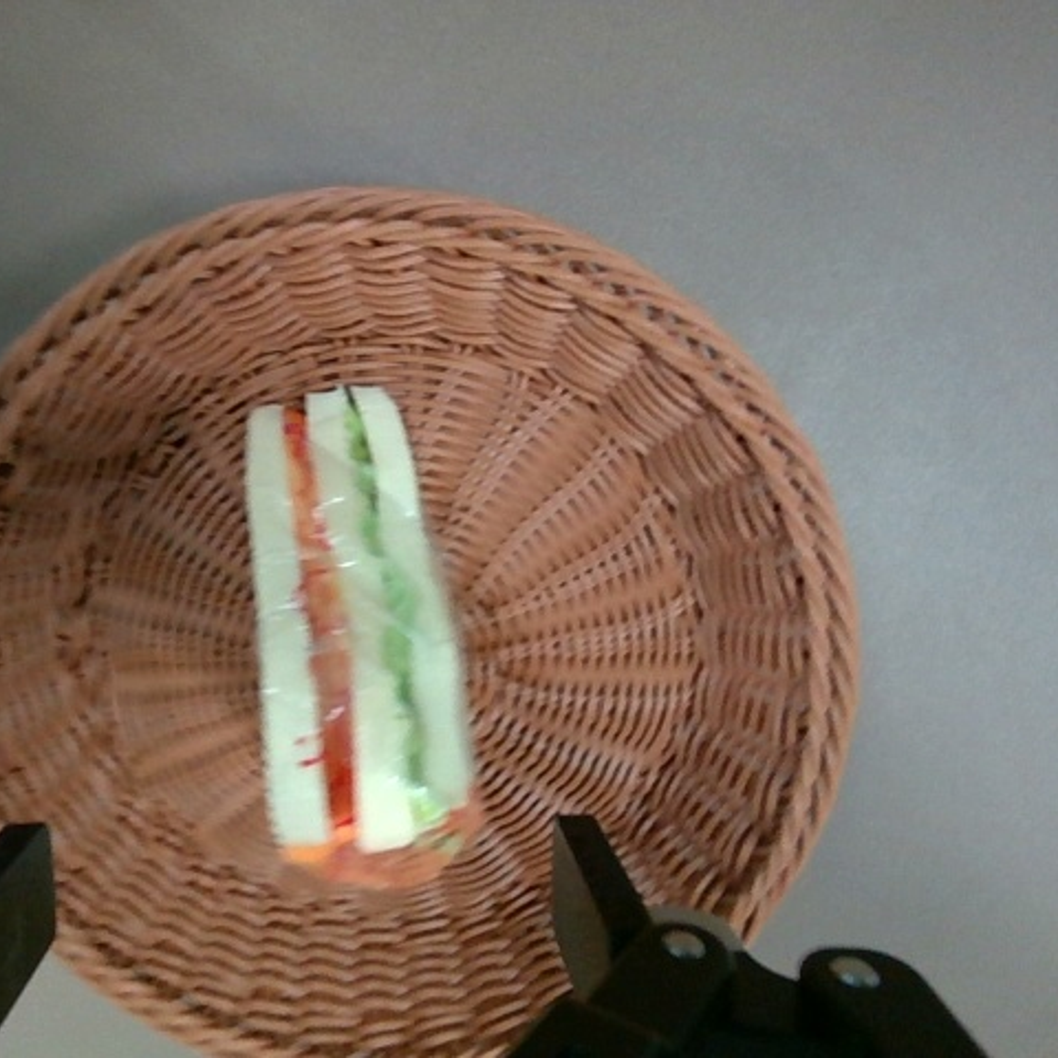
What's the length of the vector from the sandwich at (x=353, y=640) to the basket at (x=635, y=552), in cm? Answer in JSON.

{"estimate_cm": 11.7}

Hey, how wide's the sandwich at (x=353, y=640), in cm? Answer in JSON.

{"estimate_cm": 5.0}

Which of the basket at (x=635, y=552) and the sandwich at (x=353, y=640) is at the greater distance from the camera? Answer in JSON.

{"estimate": "basket"}

